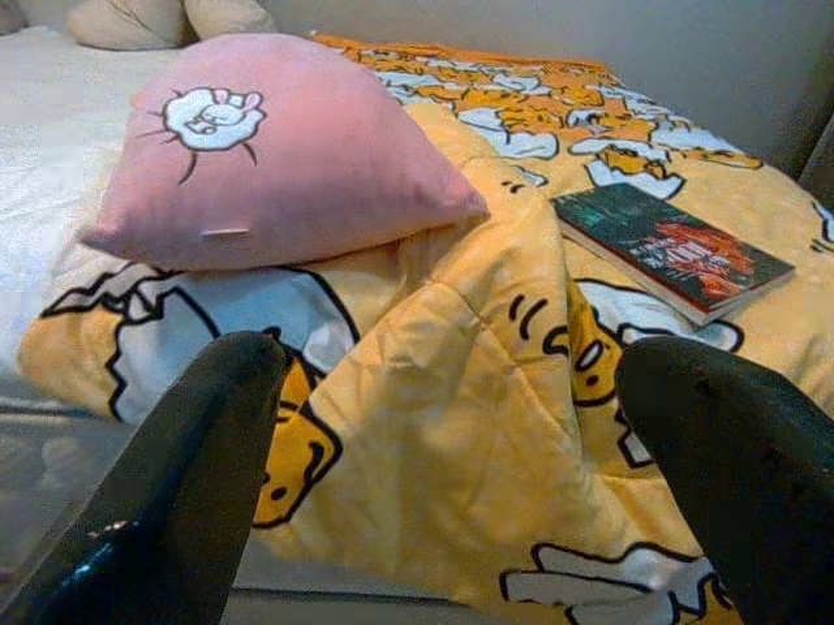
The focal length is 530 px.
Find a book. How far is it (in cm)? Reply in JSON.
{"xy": [701, 270], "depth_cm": 46.7}
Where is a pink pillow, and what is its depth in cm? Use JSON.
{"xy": [270, 152], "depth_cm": 35.7}
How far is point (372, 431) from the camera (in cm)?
36.2
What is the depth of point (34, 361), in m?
0.393
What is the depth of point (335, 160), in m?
0.366
